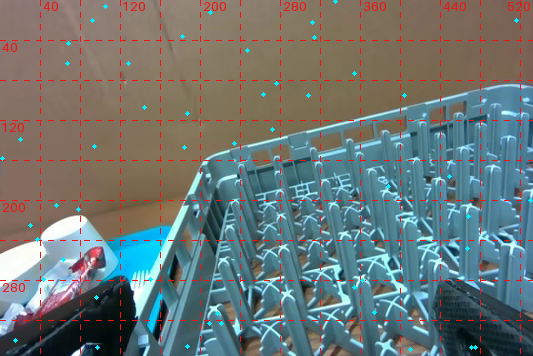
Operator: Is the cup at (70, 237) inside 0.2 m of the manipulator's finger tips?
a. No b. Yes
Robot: a
